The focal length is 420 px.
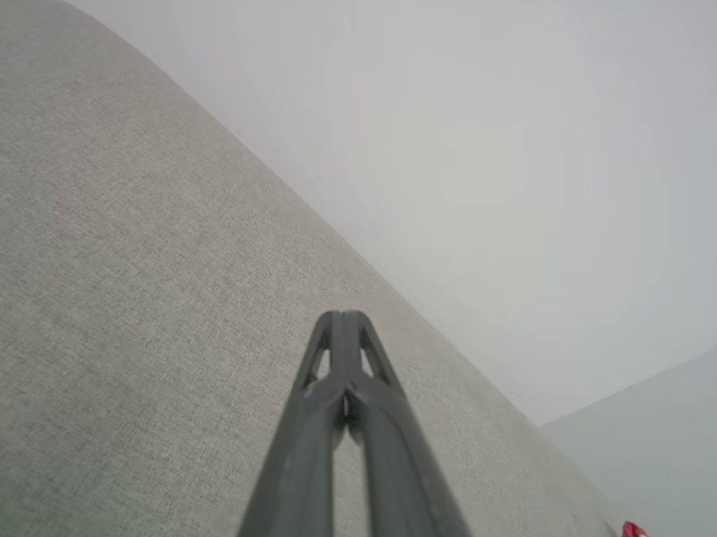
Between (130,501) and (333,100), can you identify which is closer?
(130,501)

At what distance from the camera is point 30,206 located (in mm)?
192

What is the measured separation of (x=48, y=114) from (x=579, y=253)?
664 millimetres

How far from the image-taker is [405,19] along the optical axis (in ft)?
1.57

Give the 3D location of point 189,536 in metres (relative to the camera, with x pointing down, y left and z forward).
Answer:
(0.109, 0.069, 0.166)

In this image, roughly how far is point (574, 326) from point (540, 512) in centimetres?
42.9

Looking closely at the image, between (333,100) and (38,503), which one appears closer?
(38,503)

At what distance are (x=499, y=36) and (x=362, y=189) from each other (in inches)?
10.08

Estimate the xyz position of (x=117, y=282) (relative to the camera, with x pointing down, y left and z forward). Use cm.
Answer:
(0.7, 12.1, 20.3)

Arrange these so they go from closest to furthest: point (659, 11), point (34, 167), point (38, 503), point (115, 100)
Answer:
point (38, 503), point (34, 167), point (115, 100), point (659, 11)

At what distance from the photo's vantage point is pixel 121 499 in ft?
0.51

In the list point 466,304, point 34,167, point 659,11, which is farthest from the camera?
point 466,304

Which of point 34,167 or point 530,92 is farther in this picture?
point 530,92

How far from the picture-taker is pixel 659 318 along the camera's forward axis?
707mm

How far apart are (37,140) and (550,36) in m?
0.51

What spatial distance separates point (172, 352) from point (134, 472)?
5.7cm

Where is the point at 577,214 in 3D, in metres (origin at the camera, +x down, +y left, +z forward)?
(-0.079, -0.314, 0.604)

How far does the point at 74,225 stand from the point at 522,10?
500mm

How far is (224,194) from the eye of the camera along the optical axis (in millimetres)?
310

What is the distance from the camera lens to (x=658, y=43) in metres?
0.45

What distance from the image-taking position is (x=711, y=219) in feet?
1.90

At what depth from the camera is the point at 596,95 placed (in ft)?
1.66

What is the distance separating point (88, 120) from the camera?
0.25 metres
